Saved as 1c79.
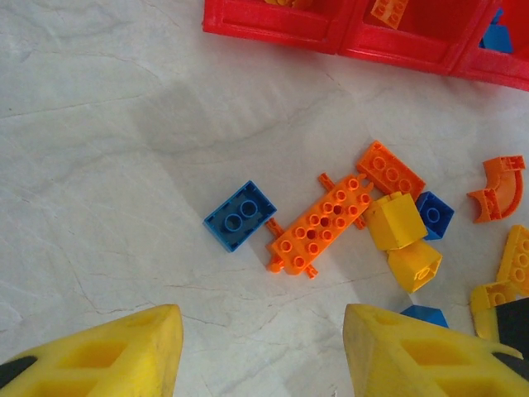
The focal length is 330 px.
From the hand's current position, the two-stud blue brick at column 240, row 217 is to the left.
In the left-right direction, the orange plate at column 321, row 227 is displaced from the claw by 49 millimetres to the right.
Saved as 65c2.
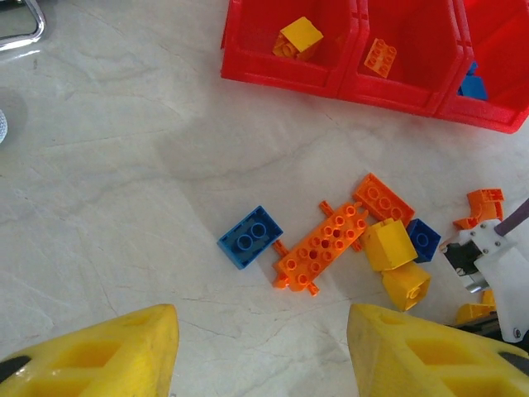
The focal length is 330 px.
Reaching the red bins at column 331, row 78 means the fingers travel 71 millimetres to the right, 39 millimetres up and 277 millimetres forward.
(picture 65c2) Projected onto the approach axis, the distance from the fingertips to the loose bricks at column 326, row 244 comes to 182 millimetres.
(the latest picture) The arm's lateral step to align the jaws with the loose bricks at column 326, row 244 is 61 millimetres to the right.
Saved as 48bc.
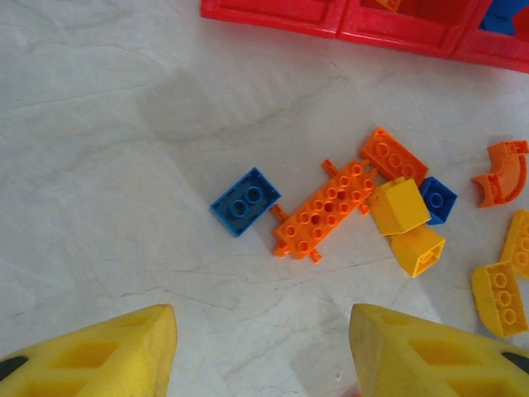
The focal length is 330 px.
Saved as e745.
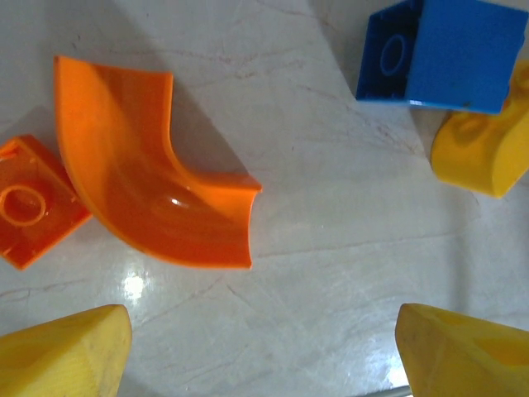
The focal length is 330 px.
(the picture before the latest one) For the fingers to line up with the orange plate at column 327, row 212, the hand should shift 57 millimetres to the right.
